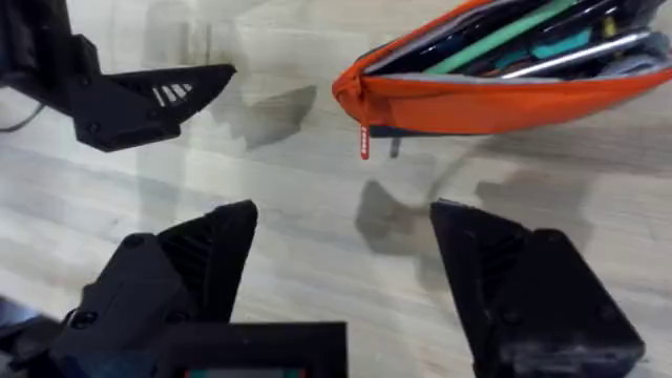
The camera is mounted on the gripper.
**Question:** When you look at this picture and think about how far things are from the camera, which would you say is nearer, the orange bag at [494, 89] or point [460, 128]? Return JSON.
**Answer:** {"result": "orange bag at [494, 89]"}

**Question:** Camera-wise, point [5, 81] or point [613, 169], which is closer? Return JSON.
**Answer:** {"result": "point [5, 81]"}

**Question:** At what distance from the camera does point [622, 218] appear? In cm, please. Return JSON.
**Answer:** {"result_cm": 29.7}

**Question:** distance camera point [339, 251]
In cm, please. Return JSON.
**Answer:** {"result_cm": 38.0}

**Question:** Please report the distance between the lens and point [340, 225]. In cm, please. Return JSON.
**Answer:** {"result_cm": 37.8}

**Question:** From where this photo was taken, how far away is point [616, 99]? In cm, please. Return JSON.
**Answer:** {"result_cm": 23.7}

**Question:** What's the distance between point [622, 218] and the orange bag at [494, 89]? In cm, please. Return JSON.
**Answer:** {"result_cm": 16.0}

